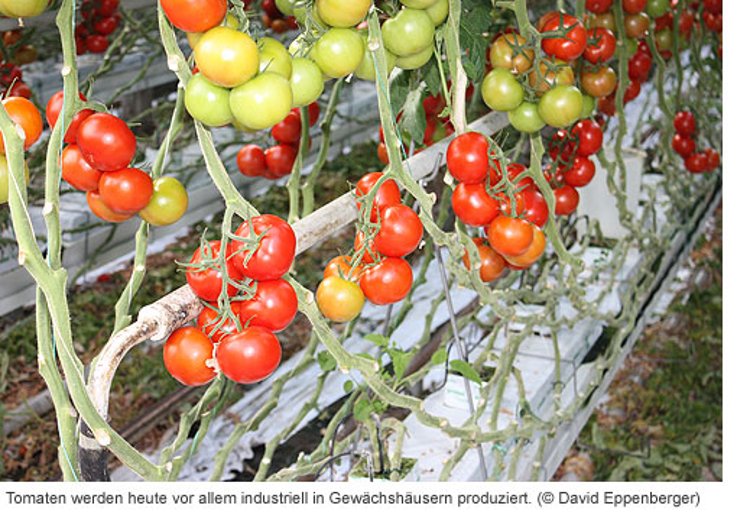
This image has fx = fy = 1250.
Measured from the camera, the farther of the green leaf at (414, 116) and the cluster of tomatoes at (246, 311) is the green leaf.
The longest visible dimension of the cluster of tomatoes at (246, 311) is 0.6 ft.
Measured across, the red tomato at (266, 249) comes to 0.2 ft.
A gripper closing on the ripening tomato at (249, 355) needs an opening of about 0.2 ft.
The width of the green tomato at (262, 100) is 0.2 ft.
Going straight from the cluster of tomatoes at (246, 311) to the green tomato at (262, 100) covers 0.7 ft.
